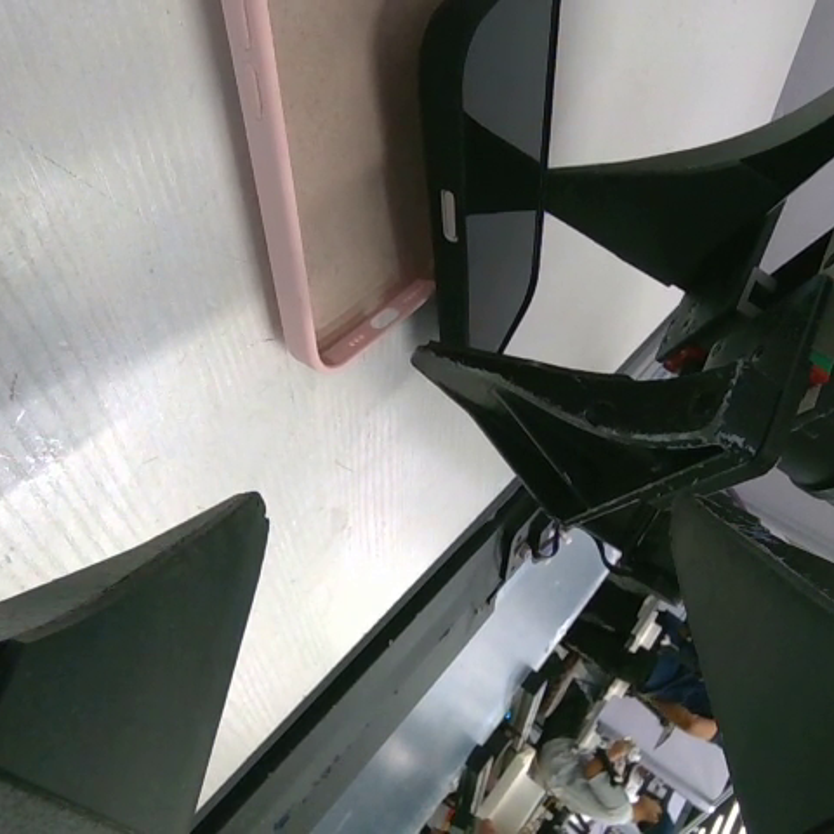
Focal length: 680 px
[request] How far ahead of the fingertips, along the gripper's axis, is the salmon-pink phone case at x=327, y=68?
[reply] 3.1 in
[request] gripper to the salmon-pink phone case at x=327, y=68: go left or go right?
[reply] left
